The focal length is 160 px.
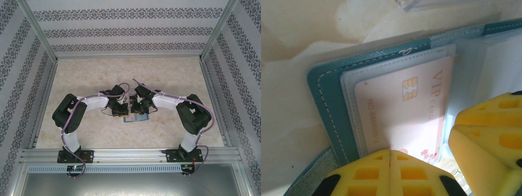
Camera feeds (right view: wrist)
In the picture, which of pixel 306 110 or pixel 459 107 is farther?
pixel 459 107

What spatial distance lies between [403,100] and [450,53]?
0.036 metres

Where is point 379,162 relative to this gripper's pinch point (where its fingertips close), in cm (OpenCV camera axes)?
(-0.5, -0.4, -1.9)

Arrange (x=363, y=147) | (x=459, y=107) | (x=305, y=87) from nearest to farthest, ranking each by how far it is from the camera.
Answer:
(x=305, y=87) < (x=363, y=147) < (x=459, y=107)

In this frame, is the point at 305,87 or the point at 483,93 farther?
the point at 483,93

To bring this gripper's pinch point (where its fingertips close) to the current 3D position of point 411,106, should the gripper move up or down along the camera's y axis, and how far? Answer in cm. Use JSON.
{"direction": "up", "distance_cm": 3.0}

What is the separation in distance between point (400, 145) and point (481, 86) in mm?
59

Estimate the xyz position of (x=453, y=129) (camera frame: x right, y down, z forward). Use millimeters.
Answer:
(35, 16, 86)

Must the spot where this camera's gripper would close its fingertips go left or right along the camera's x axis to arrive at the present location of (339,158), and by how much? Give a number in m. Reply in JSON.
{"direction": "left", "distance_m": 0.025}

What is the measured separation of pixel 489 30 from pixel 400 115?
76mm

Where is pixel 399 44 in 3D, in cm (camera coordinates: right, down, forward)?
(0.5, -2.4, 7.2)

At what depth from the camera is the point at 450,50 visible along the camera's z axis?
0.084 meters

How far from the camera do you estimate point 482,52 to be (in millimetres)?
84

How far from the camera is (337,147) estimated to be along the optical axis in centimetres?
7.5

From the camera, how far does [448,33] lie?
0.083 m

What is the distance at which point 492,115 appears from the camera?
0.279 ft

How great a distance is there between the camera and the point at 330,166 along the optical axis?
0.260ft

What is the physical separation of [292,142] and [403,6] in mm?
75

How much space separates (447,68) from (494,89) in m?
0.040

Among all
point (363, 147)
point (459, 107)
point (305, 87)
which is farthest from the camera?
point (459, 107)

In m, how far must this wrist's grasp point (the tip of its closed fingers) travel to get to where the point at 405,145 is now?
0.012

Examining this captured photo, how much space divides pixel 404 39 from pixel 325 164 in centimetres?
7.1

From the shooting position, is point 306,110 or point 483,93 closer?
point 306,110

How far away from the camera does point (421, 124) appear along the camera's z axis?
3.75 inches

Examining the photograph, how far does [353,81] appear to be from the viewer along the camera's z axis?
0.208 ft

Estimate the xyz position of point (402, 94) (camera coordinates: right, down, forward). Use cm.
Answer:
(0.7, -0.3, 7.8)

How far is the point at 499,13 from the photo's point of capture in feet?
0.336
